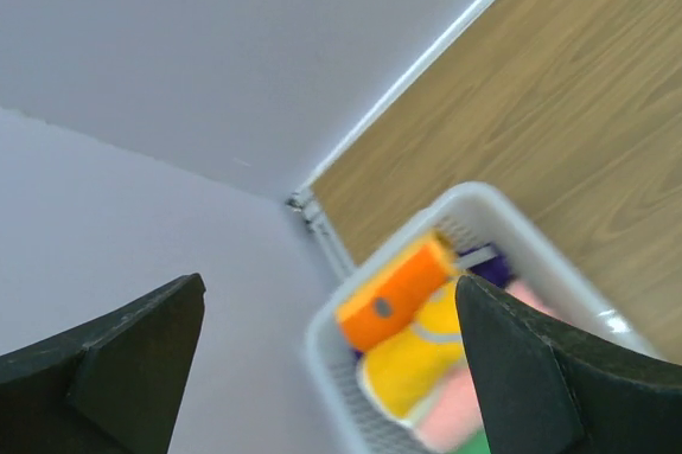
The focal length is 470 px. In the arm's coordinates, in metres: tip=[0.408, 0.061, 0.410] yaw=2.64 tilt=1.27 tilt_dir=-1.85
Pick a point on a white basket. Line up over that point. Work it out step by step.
White basket: at (475, 215)
Spot straight below the gripper: (577, 345)
Gap right in the image ≈ -0.059 m
Gap up in the image ≈ 0.125 m
Image right, in the arm's axes = (cos(yaw), sin(yaw)) = (cos(2.64), sin(2.64)) = (-0.877, 0.481)
Image up, in the arm's axes = (-sin(yaw), cos(yaw)) = (-0.481, -0.877)
Move = gap right × image right + gap up × image up = -0.059 × (-0.877, 0.481) + 0.125 × (-0.481, -0.877) = (-0.008, -0.138) m
New position = tip + move = (0.408, 0.061) + (-0.008, -0.138) = (0.400, -0.077) m
Length of the move = √((-0.008)² + (-0.138)²) = 0.138 m
Lined up already (within 0.02 m)? 0.138 ≥ 0.02, so no
